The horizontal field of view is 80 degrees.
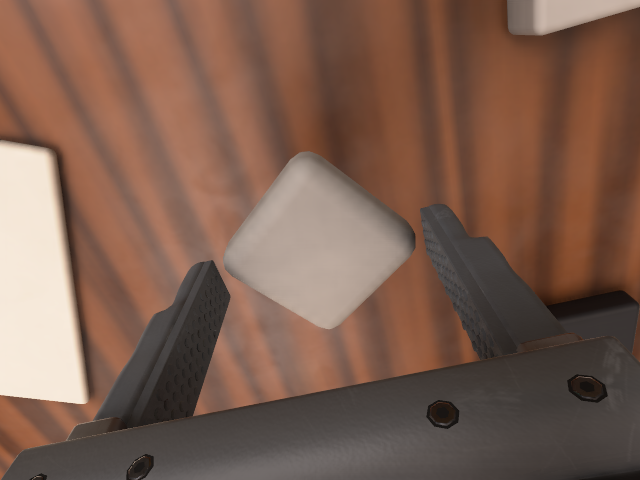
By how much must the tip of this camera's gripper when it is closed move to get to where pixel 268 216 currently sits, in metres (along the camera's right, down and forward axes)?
(-0.018, -0.015, -0.016)

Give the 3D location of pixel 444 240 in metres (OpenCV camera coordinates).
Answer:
(0.039, 0.000, 0.121)

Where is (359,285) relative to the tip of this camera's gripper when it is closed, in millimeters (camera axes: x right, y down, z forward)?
(16, 12, -2)

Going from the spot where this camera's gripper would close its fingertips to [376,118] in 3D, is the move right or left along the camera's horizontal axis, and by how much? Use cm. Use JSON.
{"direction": "right", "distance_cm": 3.0}

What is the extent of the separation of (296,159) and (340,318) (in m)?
0.069

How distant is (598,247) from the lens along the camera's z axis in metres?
0.238

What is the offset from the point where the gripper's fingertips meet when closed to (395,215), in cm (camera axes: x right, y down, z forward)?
(3.0, -1.6, -0.6)

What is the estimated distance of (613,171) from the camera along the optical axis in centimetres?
21.4

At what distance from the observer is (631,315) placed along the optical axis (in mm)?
241

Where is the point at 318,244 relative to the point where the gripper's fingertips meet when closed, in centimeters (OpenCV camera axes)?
(0.0, -0.4, -1.1)

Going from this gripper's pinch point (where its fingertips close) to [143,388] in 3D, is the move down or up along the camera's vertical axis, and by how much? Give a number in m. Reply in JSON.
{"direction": "down", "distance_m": 0.033}

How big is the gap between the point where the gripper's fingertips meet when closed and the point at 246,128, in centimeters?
8.8

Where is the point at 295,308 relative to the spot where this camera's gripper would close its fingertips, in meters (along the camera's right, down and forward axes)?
(-0.010, 0.022, 0.005)

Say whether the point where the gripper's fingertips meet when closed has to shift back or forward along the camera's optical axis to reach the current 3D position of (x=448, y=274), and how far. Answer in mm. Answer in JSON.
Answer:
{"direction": "back", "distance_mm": 38}

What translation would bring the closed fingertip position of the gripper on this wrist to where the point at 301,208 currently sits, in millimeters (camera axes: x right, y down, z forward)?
(-6, -17, -18)

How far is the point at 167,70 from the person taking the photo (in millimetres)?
186

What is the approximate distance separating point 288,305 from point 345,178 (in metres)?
0.057

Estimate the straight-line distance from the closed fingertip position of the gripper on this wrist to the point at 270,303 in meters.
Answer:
0.112

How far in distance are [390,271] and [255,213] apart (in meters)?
0.057

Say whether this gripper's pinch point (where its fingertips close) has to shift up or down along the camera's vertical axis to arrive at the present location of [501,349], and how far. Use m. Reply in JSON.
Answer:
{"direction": "down", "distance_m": 0.017}
